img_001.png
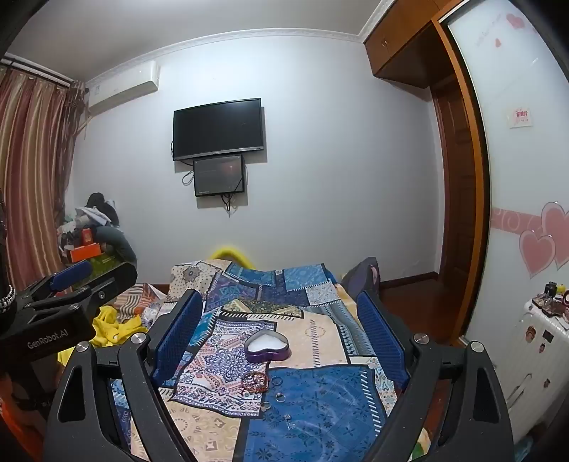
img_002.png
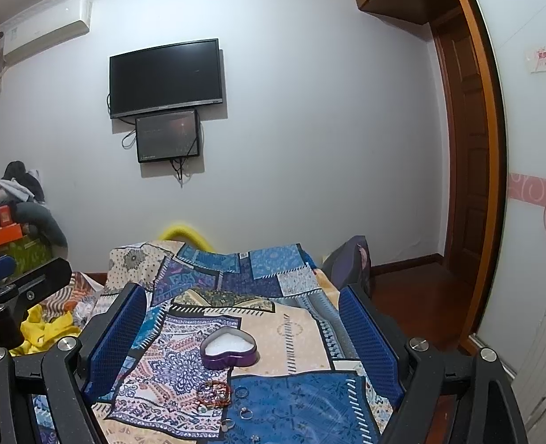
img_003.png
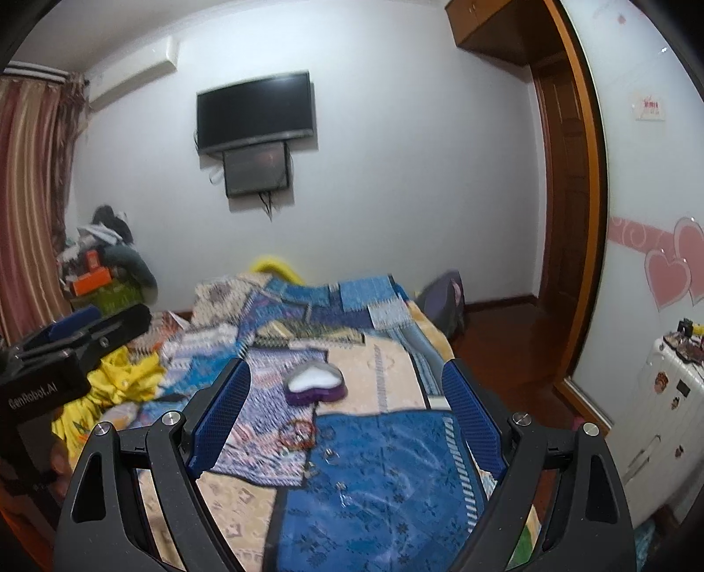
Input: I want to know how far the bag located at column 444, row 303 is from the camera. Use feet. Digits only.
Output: 5.1
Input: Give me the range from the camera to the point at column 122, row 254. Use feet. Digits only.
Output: 4.5
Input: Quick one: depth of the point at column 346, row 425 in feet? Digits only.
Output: 1.1
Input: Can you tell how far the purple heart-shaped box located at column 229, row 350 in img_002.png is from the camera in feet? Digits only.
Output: 1.5
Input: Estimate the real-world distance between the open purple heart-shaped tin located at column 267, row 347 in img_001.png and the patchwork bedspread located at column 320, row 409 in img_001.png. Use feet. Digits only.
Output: 0.7
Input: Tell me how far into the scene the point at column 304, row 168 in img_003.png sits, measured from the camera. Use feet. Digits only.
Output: 5.0
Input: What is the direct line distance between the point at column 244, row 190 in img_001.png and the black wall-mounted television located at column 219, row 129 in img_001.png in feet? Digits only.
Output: 1.8
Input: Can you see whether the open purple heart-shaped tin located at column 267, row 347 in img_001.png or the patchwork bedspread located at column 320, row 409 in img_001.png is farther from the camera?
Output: open purple heart-shaped tin
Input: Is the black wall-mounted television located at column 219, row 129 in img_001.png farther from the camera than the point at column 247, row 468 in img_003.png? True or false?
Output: True
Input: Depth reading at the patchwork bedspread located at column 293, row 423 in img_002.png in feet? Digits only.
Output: 1.0
